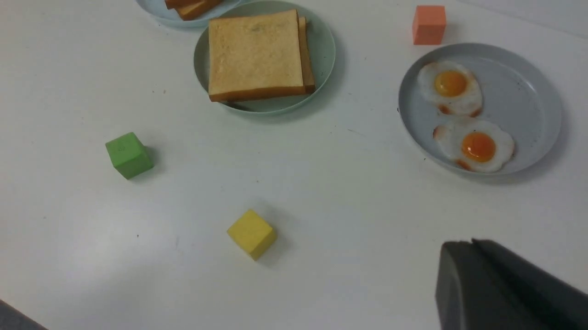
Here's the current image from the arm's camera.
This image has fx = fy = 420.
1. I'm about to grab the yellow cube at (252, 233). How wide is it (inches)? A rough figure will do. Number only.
2
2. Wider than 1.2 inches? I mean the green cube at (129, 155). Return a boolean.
True
